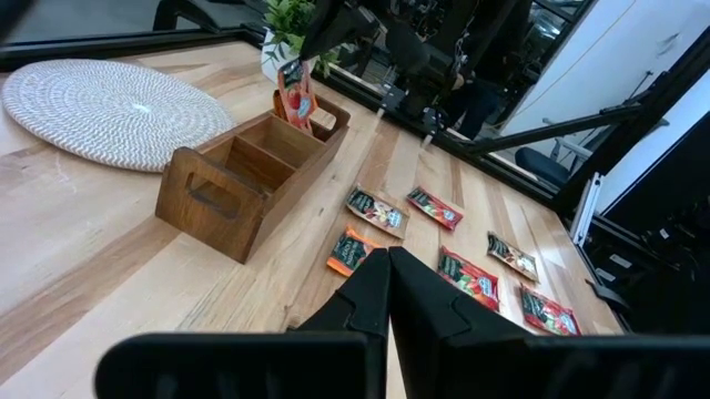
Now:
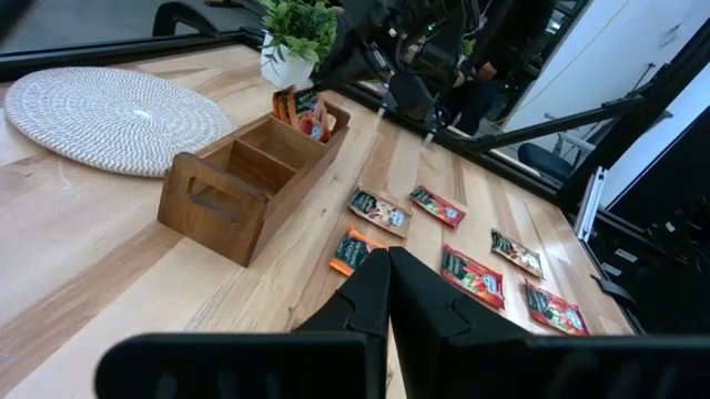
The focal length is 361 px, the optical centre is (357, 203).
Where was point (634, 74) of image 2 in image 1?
[631, 82]
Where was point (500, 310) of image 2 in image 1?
[497, 312]
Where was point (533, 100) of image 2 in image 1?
[531, 105]
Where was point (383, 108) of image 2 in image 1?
[382, 108]
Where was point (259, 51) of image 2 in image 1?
[259, 48]
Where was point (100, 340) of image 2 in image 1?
[93, 335]
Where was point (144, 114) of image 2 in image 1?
[143, 108]
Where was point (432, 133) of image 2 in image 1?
[431, 135]
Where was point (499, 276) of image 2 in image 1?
[495, 279]
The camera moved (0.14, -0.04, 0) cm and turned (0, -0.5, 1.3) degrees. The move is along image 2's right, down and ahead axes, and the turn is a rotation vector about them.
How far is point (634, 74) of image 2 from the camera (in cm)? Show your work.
Match in image 1: (631, 82)
Lens distortion: small
Without the rotation = (631, 82) rotated by (0, 0.5, -1.3) degrees = (633, 75)
Shift in x = 633 − 634 = -1 px, too small to triangulate
Estimated depth ≈ 304.6 cm
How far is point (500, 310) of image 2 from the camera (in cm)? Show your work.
Match in image 1: (497, 312)
Lens distortion: small
Without the rotation = (497, 312) rotated by (0, 0.5, -1.3) degrees = (503, 309)
Shift in x = 503 − 500 = 3 px, too small to triangulate
Estimated depth ≈ 36.9 cm
